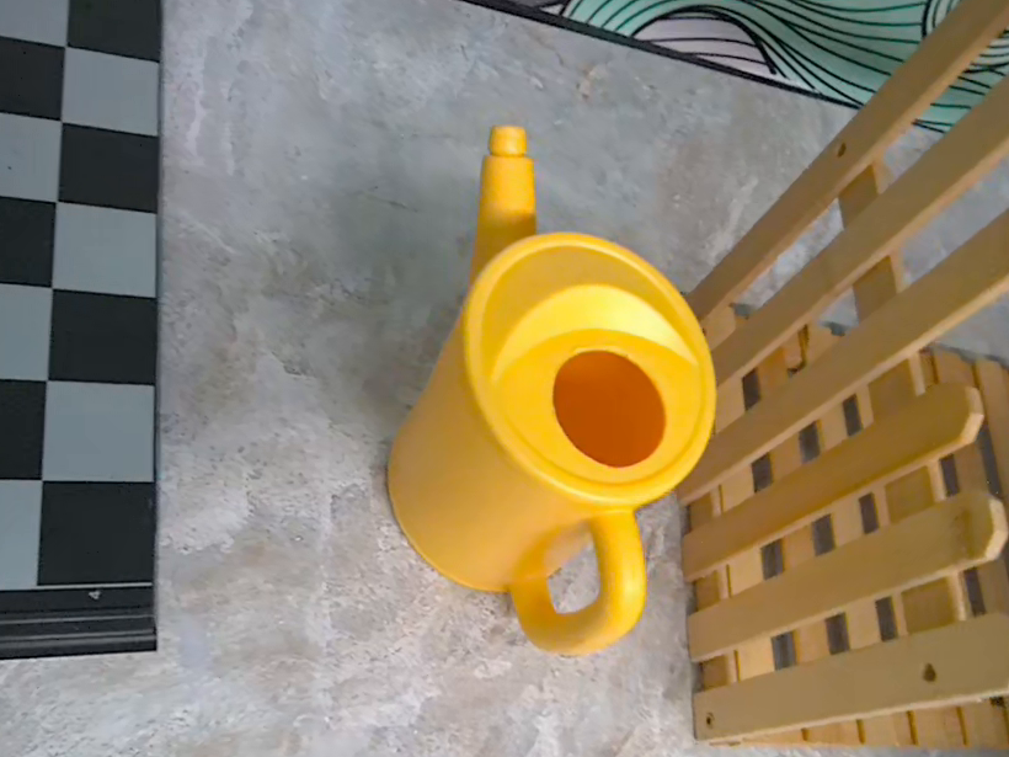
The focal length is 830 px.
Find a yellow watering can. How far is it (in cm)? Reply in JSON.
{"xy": [505, 435], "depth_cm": 26.1}
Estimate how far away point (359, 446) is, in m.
0.37
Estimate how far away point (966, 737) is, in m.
0.41
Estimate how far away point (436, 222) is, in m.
0.42
